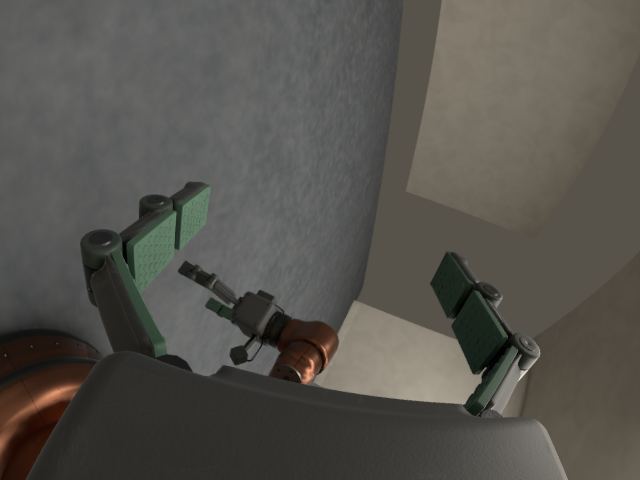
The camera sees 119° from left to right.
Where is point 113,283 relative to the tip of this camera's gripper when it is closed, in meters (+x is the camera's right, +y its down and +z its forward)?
(-0.065, 0.014, -0.094)

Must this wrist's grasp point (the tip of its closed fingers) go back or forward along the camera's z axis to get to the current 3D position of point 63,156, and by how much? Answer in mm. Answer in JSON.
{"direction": "forward", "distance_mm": 232}

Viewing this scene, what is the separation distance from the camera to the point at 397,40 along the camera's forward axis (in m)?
2.08

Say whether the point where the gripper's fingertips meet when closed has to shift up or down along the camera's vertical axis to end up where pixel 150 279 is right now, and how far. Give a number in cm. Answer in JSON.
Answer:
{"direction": "down", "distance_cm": 1.8}

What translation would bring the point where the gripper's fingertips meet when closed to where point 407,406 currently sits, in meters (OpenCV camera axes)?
(0.013, 0.035, -0.117)

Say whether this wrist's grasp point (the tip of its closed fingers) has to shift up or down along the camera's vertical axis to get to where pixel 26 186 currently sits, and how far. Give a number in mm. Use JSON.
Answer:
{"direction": "up", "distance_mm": 89}

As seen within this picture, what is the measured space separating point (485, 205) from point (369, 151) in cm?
503.3

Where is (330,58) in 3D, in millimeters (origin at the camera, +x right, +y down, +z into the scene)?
(47, -806, 1208)

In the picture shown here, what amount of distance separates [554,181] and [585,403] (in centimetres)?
432.2

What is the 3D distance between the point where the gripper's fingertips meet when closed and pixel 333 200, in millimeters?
1850

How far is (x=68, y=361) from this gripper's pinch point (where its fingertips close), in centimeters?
54.1

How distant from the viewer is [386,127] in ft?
9.01

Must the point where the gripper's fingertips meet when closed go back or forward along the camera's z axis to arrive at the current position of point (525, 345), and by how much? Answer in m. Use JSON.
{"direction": "back", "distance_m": 0.070}

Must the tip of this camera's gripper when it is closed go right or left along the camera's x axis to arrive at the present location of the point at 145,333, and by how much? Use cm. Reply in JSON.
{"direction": "left", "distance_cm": 4.7}

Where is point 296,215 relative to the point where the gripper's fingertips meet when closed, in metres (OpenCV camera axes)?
(-0.120, -0.119, 1.347)

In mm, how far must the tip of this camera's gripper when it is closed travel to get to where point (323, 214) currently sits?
1747

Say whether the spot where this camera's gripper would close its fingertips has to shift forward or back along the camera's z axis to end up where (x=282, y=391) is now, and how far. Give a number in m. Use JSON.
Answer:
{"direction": "back", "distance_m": 0.121}

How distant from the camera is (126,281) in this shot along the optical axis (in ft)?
0.25

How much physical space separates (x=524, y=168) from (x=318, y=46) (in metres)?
5.72

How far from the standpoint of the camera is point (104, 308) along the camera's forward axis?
7.4 centimetres
